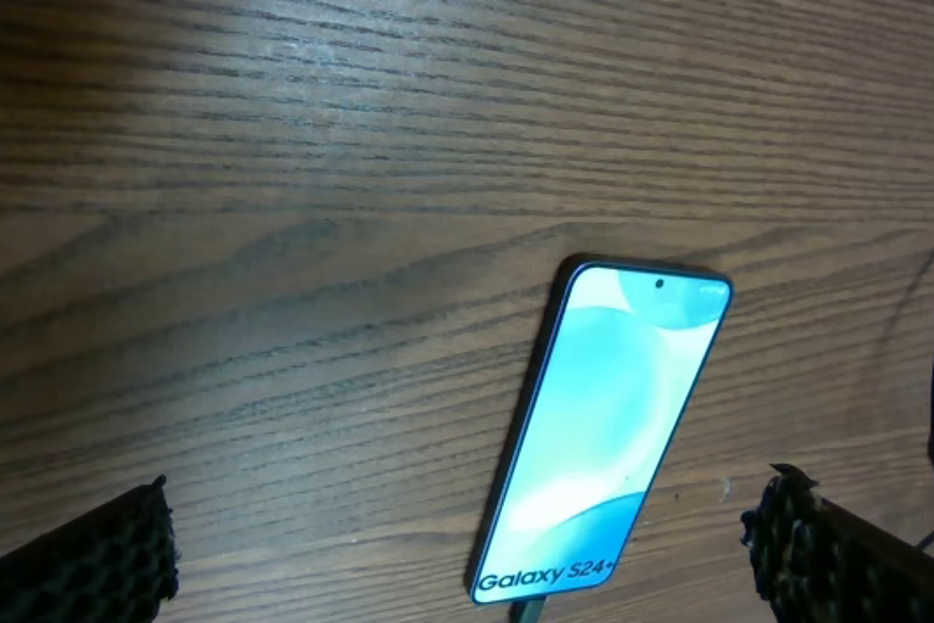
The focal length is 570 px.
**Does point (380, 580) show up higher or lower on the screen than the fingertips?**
lower

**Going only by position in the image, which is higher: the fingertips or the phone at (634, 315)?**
the phone at (634, 315)

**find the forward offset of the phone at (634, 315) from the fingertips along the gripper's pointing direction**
about 11.2 centimeters

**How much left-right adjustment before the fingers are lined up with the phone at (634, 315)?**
right: 6.7 centimeters

